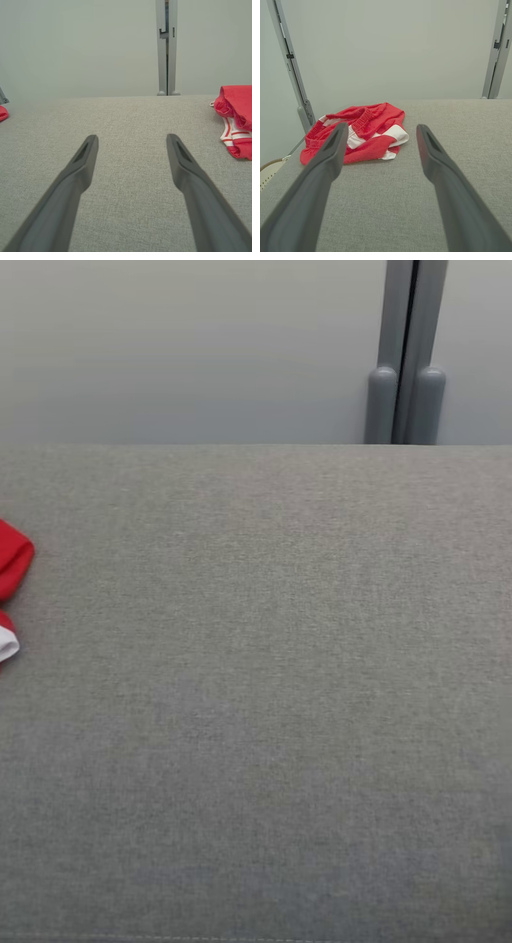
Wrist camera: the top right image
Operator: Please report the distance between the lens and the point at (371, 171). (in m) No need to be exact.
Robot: Approximately 0.29 meters.
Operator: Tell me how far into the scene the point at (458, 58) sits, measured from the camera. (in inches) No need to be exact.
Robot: Approximately 31 inches.
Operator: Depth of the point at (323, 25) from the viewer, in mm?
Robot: Approximately 780 millimeters.
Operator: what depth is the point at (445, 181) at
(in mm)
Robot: Approximately 72 millimeters.
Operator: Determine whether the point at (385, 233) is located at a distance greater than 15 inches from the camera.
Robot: No.
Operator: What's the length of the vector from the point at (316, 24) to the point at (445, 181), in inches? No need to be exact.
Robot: Approximately 37 inches.
